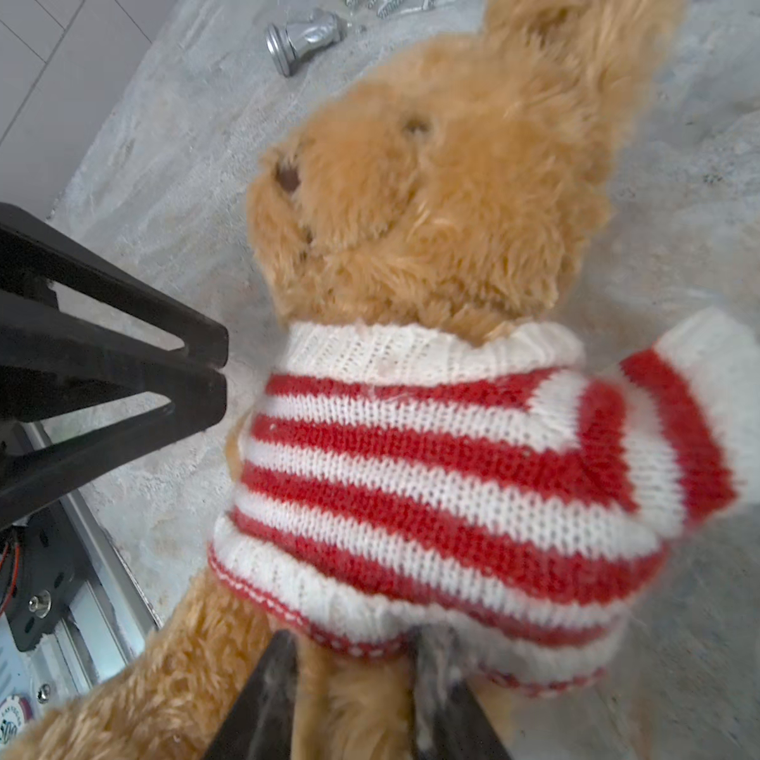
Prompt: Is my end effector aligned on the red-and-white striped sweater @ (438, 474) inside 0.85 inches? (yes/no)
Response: No.

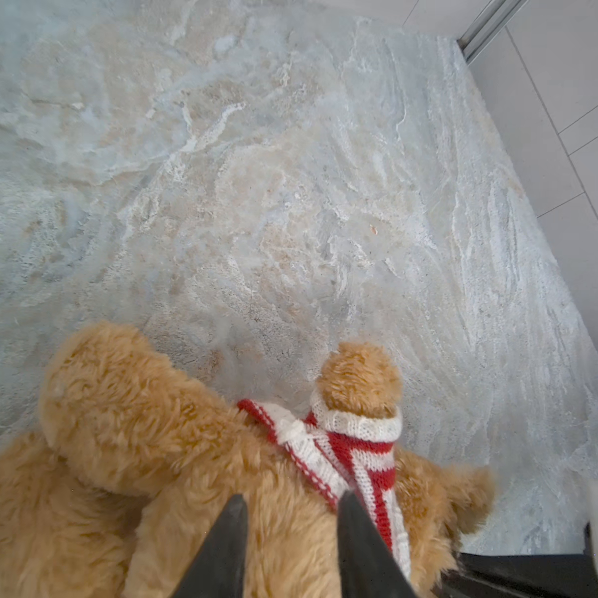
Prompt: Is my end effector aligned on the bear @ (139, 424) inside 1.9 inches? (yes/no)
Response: No.

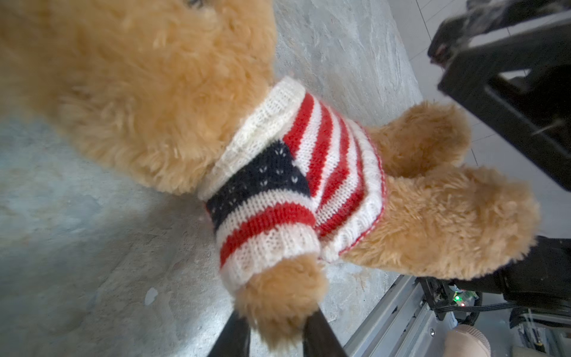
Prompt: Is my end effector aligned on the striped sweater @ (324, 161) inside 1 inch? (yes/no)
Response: No.

